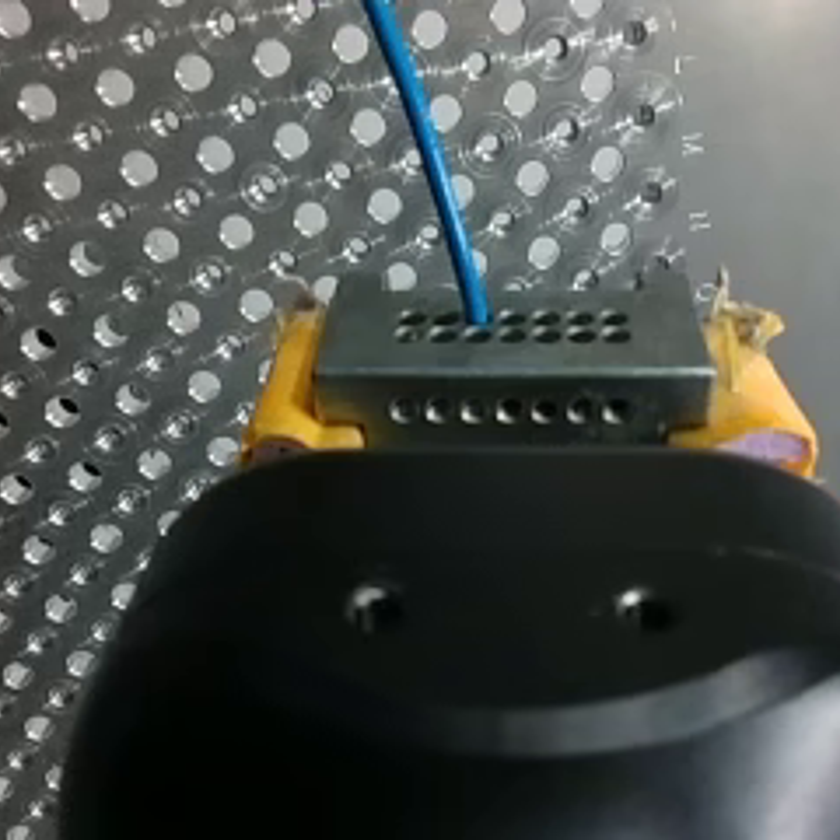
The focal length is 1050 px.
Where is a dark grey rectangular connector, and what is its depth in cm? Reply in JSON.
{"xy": [586, 372], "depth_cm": 12.5}
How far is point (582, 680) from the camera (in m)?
0.067
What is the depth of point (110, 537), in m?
0.311
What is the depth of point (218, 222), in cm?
27.9
